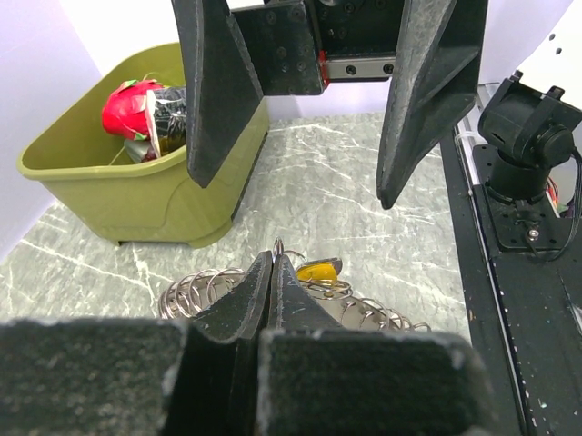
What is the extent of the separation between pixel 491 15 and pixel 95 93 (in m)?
0.667

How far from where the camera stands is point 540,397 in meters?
0.312

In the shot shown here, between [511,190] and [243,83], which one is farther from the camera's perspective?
[511,190]

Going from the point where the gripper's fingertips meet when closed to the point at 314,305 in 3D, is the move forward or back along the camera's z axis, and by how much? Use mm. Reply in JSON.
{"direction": "back", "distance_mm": 58}

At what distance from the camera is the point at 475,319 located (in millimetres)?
376

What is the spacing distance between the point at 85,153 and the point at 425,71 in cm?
57.9

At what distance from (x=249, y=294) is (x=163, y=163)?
0.324 m

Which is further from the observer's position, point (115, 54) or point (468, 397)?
point (115, 54)

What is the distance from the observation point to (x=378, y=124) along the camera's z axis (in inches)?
25.38

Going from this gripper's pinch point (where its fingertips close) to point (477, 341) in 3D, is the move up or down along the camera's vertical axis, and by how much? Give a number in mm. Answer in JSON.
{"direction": "down", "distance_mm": 106}

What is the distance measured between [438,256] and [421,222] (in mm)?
59

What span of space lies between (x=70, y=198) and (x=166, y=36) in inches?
15.96

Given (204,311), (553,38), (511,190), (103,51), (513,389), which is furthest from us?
(103,51)

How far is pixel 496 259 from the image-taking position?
410mm

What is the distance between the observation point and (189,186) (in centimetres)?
43.0

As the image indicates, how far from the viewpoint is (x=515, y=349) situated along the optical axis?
0.343 metres

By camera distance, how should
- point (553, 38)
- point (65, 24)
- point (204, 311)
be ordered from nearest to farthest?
point (204, 311) → point (553, 38) → point (65, 24)

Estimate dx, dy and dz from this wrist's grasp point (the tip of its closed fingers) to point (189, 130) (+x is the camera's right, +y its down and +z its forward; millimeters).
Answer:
(-41, -60, 18)

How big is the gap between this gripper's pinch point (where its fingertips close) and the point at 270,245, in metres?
0.348

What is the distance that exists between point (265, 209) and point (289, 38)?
1.244 ft

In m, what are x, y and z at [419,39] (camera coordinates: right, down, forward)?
(0.044, -0.061, 0.119)

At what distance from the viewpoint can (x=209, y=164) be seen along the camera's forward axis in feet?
0.576

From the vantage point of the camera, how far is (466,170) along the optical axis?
1.710 feet

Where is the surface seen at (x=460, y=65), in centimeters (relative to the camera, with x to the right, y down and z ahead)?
(7.0, -6.3, 14.4)

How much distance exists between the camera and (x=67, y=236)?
60.2 cm

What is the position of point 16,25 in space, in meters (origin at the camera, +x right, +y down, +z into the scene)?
(-0.466, -0.332, 0.603)

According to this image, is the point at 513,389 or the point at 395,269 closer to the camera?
the point at 513,389
